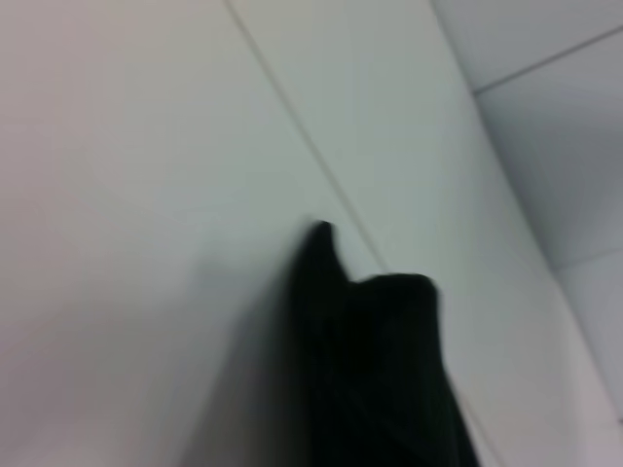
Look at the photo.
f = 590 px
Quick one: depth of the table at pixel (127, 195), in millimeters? approx. 219 millimeters
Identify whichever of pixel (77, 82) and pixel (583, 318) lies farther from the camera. pixel (583, 318)
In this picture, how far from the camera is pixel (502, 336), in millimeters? approx. 648 millimeters
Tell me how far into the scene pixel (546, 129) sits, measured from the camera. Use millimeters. approx. 883 millimeters
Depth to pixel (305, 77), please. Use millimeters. approx. 400 millimeters
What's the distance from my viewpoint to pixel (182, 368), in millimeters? approx. 219 millimeters
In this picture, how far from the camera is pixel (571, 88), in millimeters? approx. 841 millimeters
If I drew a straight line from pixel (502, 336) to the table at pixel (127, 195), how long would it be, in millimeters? approx. 527 millimeters
